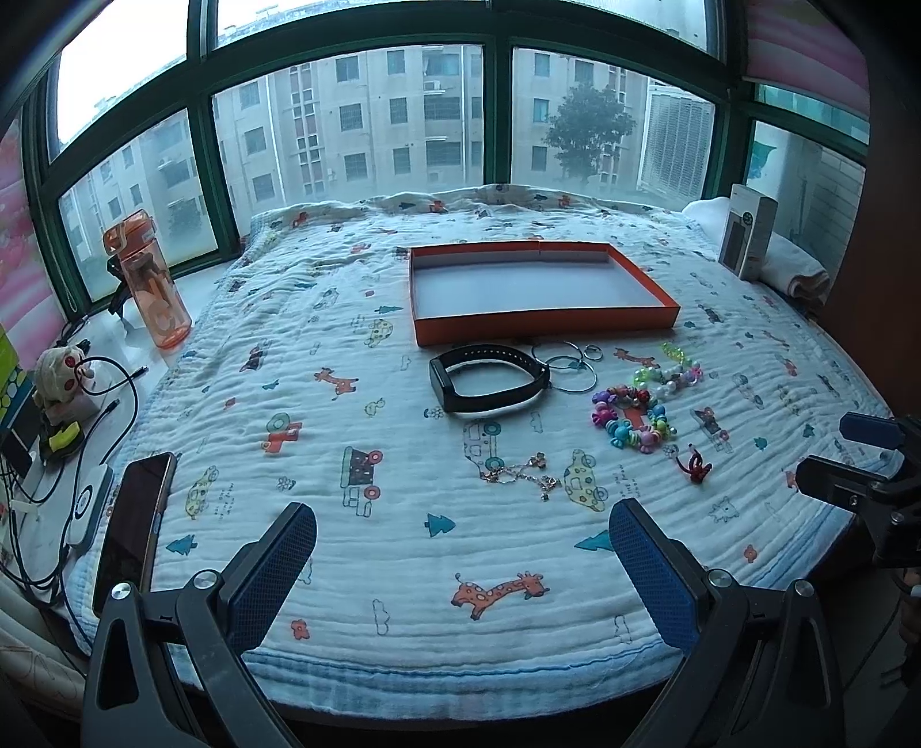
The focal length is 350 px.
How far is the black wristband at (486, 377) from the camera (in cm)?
28.2
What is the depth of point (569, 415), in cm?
27.0
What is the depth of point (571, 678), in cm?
13.4
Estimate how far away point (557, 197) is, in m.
0.653
